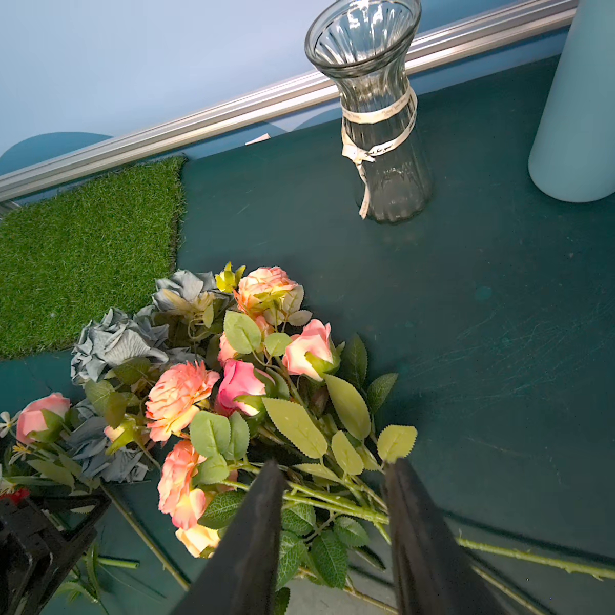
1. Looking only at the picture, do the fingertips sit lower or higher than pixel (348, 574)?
higher
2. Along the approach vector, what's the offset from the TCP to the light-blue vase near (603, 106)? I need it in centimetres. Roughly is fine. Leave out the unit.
27
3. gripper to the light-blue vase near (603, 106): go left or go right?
right
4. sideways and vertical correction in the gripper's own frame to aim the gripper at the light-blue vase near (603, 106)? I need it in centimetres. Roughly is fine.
right: 23, up: 9
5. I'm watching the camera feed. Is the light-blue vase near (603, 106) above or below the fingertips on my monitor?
above
